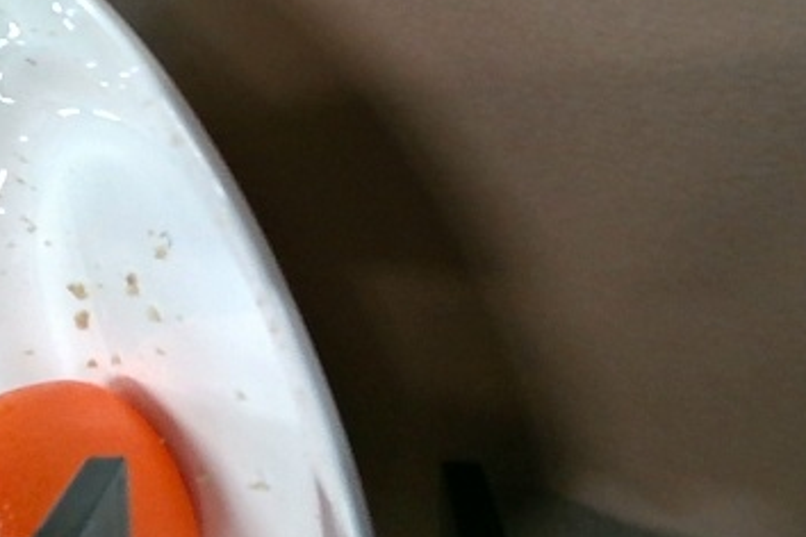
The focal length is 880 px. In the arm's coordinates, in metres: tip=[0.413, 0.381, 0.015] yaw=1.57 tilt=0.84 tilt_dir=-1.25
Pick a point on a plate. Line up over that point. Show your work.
Plate: pixel (46, 208)
Spot straight below the gripper: (355, 463)
Offset right in the image ≈ -0.113 m
Offset up in the image ≈ 0.025 m
Image right, in the arm's axes = (cos(yaw), sin(yaw)) = (cos(1.57), sin(1.57)) = (0.001, 1.000)
Image up, in the arm's axes = (-sin(yaw), cos(yaw)) = (-1.000, 0.001)
Move = offset right * image right + offset up * image up = -0.113 * (0.001, 1.000) + 0.025 * (-1.000, 0.001) = (-0.025, -0.113) m
Target = tip + move = (0.413, 0.381) + (-0.025, -0.113) = (0.388, 0.268) m
Distance to move = sqrt((-0.025)^2 + (-0.113)^2) = 0.116 m
Already lined up (within 0.02 m)? 0.116 >= 0.02, so no
